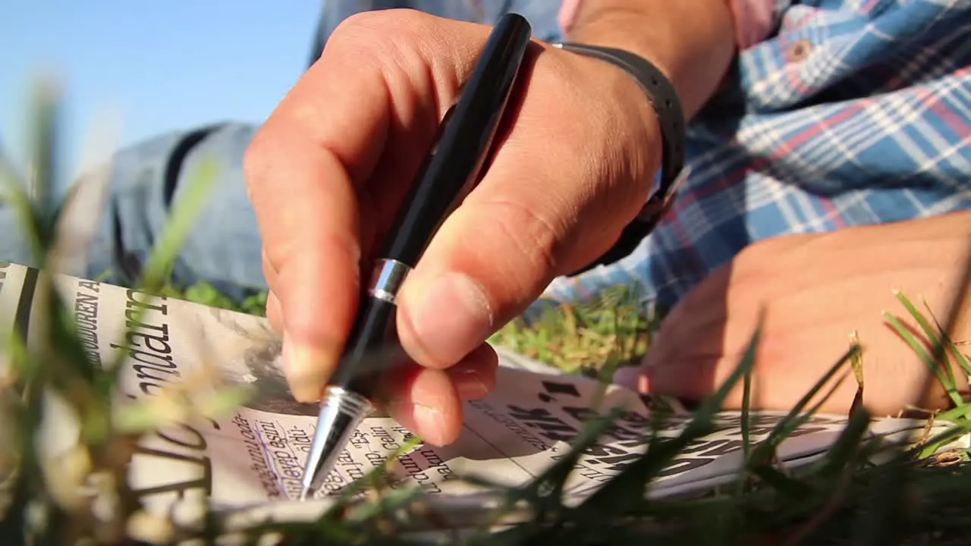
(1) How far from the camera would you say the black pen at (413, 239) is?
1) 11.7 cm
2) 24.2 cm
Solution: 2
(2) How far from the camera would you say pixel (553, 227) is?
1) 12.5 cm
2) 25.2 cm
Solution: 2
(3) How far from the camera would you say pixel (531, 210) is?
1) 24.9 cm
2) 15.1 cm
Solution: 1
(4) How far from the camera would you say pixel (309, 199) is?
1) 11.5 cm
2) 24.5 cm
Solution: 2
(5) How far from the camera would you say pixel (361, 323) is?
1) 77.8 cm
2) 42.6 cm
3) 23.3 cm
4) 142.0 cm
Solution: 3
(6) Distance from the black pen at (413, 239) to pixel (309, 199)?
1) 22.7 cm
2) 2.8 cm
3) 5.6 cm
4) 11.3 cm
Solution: 2
